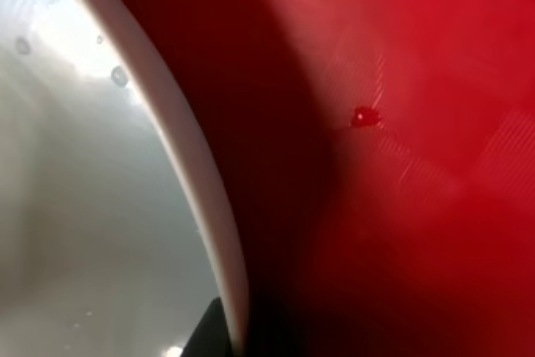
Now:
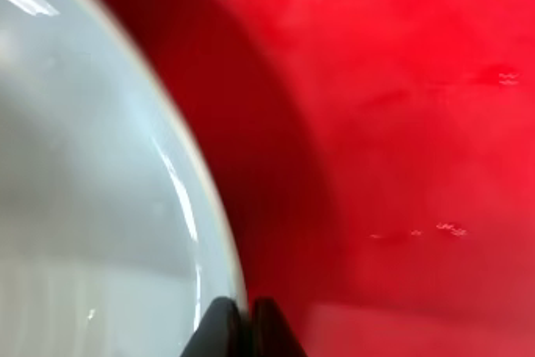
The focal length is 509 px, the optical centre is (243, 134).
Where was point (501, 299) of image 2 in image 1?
[430, 206]
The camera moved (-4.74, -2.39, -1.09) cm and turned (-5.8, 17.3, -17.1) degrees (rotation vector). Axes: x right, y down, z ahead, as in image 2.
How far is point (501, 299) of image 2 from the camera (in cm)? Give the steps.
In image 1: (430, 206)
Lens distortion: small
Without the rotation = (430, 206) rotated by (5.8, -17.3, 17.1) degrees = (250, 178)
Shift in x = 250 - 501 = -251 px
Pixels from centre = 250 - 243 = 7 px
Depth = (focal length · move right - pixels from centre · move ahead) / shift = (509 · (-4.74) - 7 · (-1.09)) / (-251) = (-2412.66 - (-7.63)) / (-251) = -2405.03 / (-251) = 9.6 cm
